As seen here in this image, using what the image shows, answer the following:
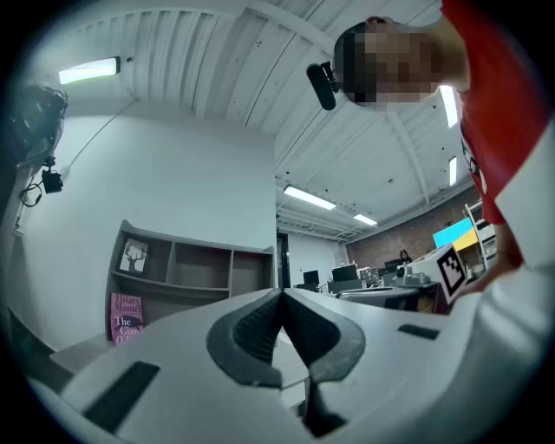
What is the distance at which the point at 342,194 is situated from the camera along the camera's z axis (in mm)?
2752

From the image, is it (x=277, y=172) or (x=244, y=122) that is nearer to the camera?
(x=244, y=122)

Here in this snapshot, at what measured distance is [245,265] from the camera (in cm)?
81.2

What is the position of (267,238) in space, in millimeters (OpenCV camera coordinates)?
(-89, 118, 987)

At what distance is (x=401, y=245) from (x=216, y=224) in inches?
187.59

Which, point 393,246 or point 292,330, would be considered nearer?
point 292,330

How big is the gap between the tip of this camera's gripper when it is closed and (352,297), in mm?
99

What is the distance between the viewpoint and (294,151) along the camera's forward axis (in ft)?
6.26

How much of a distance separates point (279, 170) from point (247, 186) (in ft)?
4.42

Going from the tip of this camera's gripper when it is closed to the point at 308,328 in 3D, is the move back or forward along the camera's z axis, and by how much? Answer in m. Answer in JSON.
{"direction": "back", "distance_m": 0.038}

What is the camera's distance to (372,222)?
124.68 inches

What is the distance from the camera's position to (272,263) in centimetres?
77.9

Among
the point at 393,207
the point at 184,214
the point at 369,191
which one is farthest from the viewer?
the point at 393,207

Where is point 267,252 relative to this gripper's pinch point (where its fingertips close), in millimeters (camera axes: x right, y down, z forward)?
(-79, 127, 679)

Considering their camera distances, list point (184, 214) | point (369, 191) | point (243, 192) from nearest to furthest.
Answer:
point (184, 214), point (243, 192), point (369, 191)

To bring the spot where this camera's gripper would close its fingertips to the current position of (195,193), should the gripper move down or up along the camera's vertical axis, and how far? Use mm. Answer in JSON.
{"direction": "up", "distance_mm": 269}

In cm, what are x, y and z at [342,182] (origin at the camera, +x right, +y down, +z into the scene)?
(127.1, -82.8, 243.8)

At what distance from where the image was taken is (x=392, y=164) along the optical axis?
6.144ft

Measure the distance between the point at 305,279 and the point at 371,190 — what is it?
8.779 ft

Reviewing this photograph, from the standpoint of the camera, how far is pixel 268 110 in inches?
53.17

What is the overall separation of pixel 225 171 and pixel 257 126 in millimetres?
1011

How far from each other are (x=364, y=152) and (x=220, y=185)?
2.22 m

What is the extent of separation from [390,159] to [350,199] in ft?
4.22

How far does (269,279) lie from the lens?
77.4 centimetres

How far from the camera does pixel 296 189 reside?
2.04 metres

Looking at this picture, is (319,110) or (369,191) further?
(369,191)

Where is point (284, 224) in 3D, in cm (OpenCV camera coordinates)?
(14.7, 2.4, 399.5)
